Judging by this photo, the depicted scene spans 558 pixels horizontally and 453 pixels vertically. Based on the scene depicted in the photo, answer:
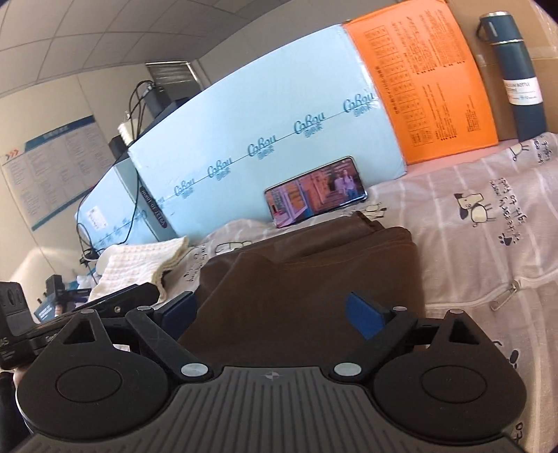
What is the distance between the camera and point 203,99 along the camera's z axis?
39.3 cm

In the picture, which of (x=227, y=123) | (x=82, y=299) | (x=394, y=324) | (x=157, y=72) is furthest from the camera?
(x=157, y=72)

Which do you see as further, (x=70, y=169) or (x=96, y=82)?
(x=96, y=82)

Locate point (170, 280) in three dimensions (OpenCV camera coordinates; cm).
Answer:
(-17.9, 8.7, 44.1)

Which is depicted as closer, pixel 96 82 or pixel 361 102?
pixel 361 102

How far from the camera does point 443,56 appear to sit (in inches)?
10.97

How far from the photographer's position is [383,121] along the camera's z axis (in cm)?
35.7

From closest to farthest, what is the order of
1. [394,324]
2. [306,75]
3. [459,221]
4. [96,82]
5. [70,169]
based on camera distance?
1. [394,324]
2. [459,221]
3. [306,75]
4. [70,169]
5. [96,82]

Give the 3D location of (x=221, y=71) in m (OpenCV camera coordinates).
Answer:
(-0.795, -2.675, 3.691)

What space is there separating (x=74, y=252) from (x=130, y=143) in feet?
6.11

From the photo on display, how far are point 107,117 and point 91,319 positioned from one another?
10.074ft

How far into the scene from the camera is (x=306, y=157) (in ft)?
1.34

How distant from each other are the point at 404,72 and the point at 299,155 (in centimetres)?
24.1

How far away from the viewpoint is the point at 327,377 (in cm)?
5.3

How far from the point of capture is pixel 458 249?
0.18 meters

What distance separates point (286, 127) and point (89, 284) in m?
0.85

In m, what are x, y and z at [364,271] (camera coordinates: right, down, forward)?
(0.075, 0.032, 0.196)

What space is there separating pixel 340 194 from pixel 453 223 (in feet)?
0.69

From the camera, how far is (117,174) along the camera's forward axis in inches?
20.40

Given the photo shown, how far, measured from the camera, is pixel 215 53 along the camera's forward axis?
3.56m

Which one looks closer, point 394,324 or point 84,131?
point 394,324

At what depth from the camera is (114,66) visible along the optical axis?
2341 millimetres

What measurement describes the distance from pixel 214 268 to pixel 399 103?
39.9 centimetres
